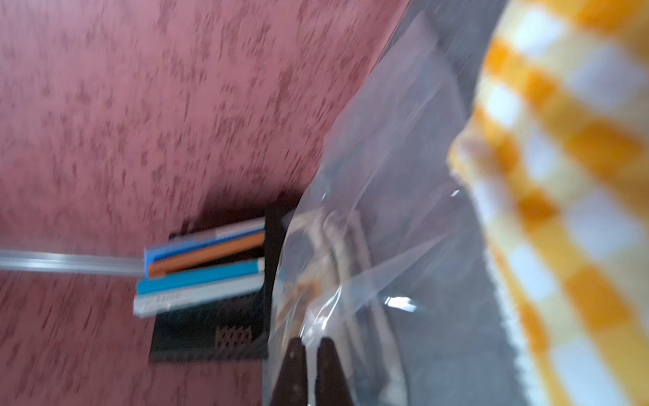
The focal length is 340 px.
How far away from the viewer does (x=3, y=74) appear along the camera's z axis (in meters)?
0.48

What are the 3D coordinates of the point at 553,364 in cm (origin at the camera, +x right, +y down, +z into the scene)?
(9.0, 5.8, 14.0)

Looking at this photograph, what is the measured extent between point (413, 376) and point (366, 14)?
1.489ft

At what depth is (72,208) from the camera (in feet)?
2.47

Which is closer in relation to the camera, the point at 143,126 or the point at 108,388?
the point at 143,126

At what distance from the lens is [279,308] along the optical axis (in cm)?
49.2

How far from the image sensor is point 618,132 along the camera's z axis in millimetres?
122

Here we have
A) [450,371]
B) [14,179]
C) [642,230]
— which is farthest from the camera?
[14,179]

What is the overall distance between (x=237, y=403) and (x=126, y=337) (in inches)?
12.96

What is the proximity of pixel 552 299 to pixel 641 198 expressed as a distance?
1.86 inches

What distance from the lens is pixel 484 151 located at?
0.19 metres

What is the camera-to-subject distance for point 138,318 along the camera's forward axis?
921mm

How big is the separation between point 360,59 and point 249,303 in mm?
527

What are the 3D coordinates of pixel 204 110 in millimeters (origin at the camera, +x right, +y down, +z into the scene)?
(-216, -158, 586)

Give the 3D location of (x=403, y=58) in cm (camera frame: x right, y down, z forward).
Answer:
(11.0, -19.0, 45.5)

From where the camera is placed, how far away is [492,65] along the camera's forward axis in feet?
0.59

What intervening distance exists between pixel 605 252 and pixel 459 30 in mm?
313

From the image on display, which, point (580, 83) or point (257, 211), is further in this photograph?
point (257, 211)

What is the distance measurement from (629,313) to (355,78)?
0.52m

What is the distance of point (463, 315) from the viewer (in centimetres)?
32.8

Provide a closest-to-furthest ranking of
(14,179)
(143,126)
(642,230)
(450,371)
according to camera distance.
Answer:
(642,230), (450,371), (143,126), (14,179)

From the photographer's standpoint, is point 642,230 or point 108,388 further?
point 108,388

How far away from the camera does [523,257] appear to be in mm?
152
